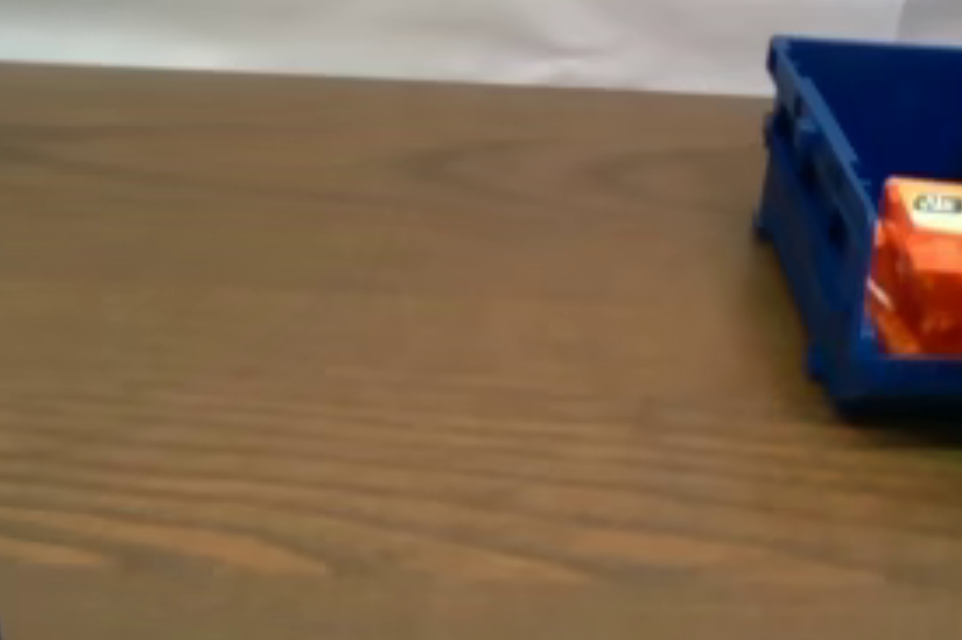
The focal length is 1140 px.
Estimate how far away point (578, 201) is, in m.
0.529
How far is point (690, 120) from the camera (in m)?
0.613
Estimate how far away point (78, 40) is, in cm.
62.8
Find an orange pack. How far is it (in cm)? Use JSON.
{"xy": [942, 278], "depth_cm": 39.3}
